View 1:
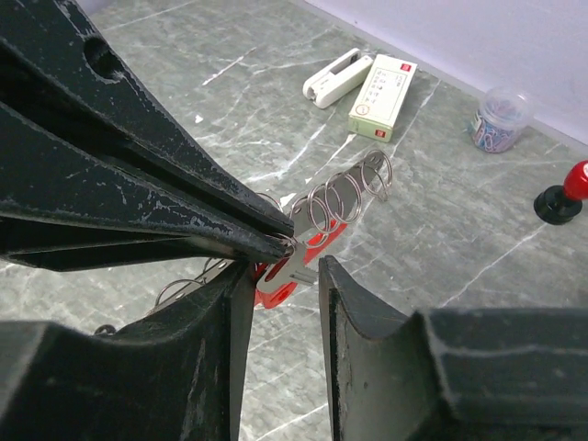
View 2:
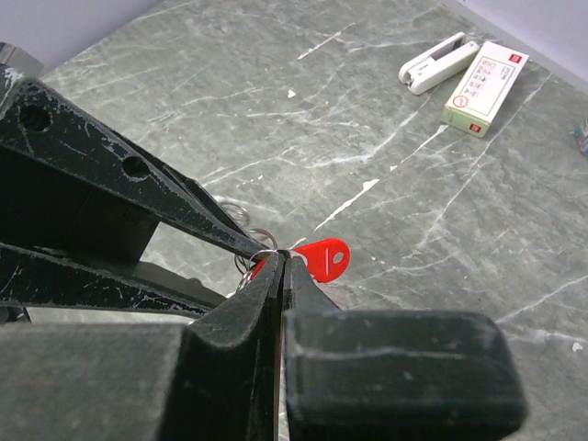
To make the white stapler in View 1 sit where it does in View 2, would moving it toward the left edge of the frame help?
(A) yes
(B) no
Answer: (B) no
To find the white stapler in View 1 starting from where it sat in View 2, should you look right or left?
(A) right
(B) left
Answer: (B) left
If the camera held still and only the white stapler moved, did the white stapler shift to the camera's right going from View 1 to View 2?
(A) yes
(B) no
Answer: (A) yes
